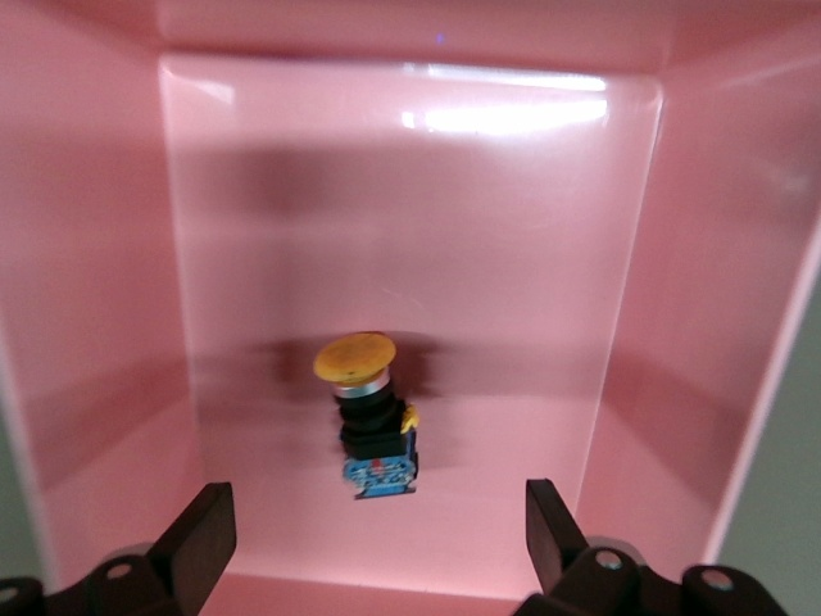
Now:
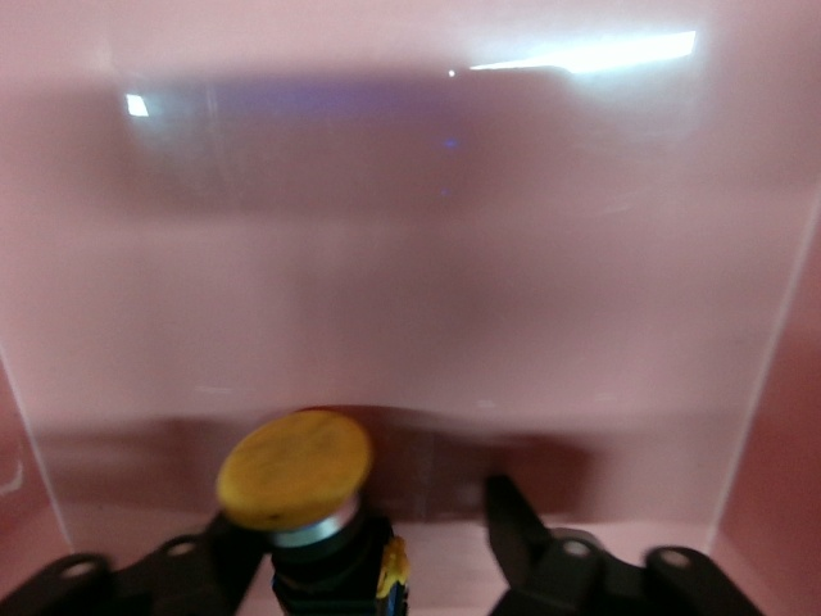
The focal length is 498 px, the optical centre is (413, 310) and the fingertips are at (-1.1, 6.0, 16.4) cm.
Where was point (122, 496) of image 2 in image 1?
[240, 393]
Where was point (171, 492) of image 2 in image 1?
[270, 389]
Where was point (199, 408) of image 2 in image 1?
[292, 336]
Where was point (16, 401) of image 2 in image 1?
[186, 334]
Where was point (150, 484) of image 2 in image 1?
[259, 384]
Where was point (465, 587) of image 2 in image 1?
[452, 451]
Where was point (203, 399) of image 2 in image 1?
[295, 330]
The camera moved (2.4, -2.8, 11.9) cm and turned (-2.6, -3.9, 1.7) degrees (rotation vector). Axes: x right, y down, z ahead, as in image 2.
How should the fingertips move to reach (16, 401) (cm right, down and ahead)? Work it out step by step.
Same point in image 1: (186, 334)
Lens distortion: small
With the camera's turn undone = (186, 334) rotated by (2.6, 3.9, -1.7) degrees = (227, 317)
Shift in x = 227 - 16 = 211 px
Pixels from centre = 227 - 413 = -186 px
Depth = (focal length * move right - pixels from centre * move ahead) / shift = (498 * 2.4 - (-186) * 11.9) / 211 = (1195.2 - (-2213.4)) / 211 = 3408.6 / 211 = 16.2 cm
Right of the camera ~ -13.1 cm
Down from the camera ~ 3.0 cm
From the fingertips = (right, down, depth) - fingertips = (-13.1, 3.0, 16.2) - (-1.1, 6.0, 16.4) = (-12.0, -3.0, -0.2) cm
Between the fingers? no
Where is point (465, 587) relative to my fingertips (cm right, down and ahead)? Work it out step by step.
Same point in image 1: (452, 451)
Lens distortion: small
With the camera's turn undone = (452, 451) rotated by (2.6, 3.9, -1.7) degrees = (490, 426)
Shift in y = 426 - 587 = -161 px
Pixels from centre = 426 - 310 = 116 px
Depth = (focal length * move down - pixels from centre * move ahead) / shift = (498 * (-2.8) - 116 * 11.9) / (-161) = (-1394.4 - 1380.4) / (-161) = -2774.8 / (-161) = 17.2 cm
Right of the camera = (x - centre x) * depth / focal length = (465 - 413) * 17.2 / 498 = 1.8 cm
Down from the camera = (y - centre y) * depth / focal length = (587 - 310) * 17.2 / 498 = 9.6 cm
From the fingertips = (right, down, depth) - fingertips = (1.8, 9.6, 17.2) - (-1.1, 6.0, 16.4) = (2.9, 3.6, 0.8) cm
Between the fingers? no
